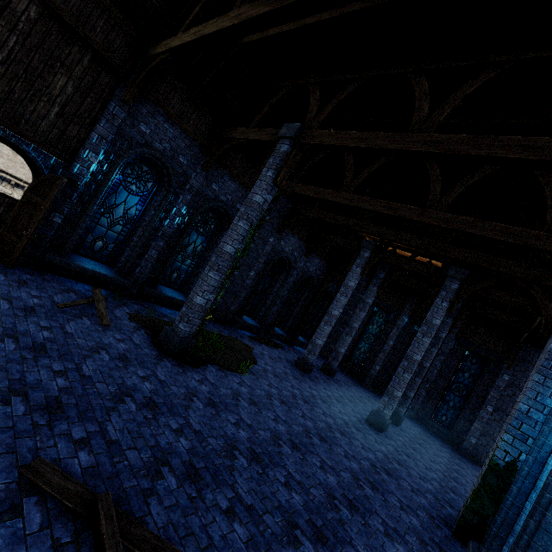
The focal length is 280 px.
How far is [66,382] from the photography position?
431 centimetres

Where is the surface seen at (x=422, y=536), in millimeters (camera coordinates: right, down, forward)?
(2957, 5259, 5582)

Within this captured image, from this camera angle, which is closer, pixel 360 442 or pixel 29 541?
pixel 29 541

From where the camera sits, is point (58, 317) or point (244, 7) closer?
point (244, 7)

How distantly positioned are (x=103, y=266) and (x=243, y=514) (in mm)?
8421

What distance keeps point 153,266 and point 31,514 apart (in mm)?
8341

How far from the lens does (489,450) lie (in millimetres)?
14602

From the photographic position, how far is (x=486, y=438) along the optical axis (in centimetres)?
1484

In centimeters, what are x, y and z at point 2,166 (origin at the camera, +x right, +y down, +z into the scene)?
(-2073, -832, 2089)

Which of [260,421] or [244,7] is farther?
[260,421]

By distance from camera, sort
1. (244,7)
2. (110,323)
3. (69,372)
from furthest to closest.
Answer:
(110,323), (244,7), (69,372)

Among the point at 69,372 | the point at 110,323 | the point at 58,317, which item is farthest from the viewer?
the point at 110,323

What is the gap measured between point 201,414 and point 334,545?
299cm

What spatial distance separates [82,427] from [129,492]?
1125 mm

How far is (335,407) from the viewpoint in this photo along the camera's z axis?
10.7 m

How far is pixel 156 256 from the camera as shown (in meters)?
10.0

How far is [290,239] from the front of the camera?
48.7ft

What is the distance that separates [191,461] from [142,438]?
797mm

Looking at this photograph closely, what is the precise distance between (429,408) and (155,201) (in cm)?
1863

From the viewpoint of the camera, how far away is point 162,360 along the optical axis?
265 inches

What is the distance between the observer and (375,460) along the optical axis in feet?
26.1

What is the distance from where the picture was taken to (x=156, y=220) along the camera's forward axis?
934cm

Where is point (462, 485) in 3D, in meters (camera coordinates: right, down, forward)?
(6.83, 7.65, 10.09)
